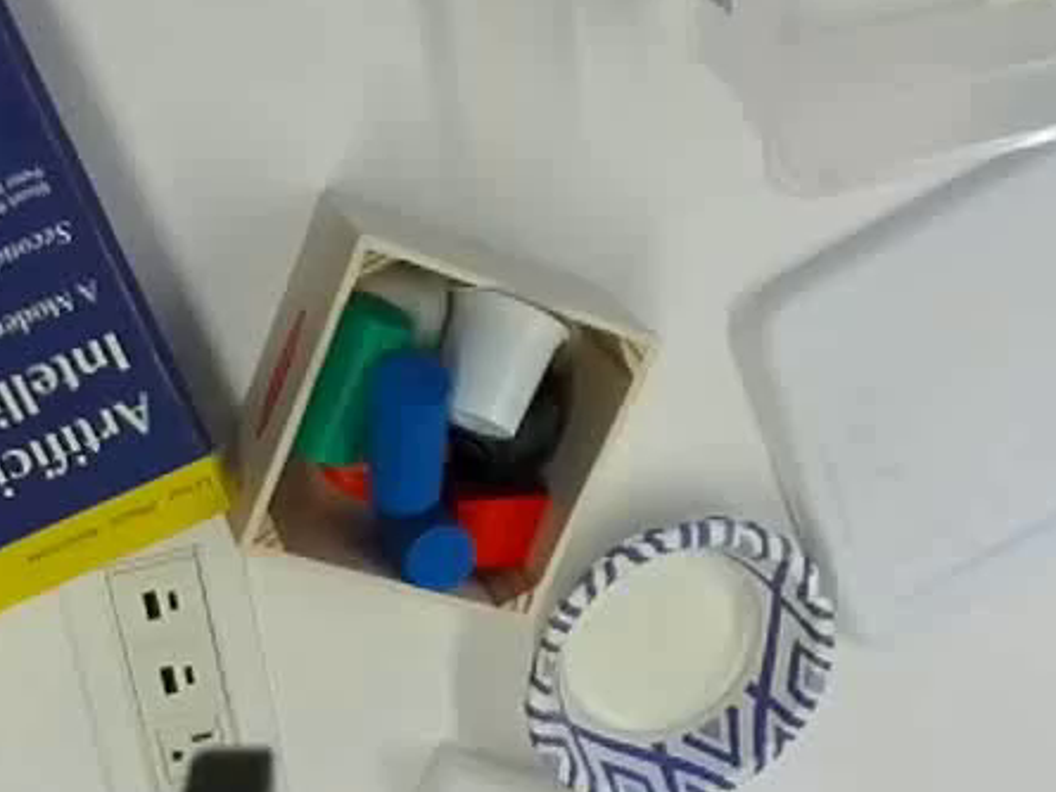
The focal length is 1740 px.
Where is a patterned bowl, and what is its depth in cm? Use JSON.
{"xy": [679, 665], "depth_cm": 82.7}
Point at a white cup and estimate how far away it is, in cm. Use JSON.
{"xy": [501, 337], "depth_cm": 65.1}
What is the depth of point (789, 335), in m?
0.756
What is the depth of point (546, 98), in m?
0.684
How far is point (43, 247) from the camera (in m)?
0.616
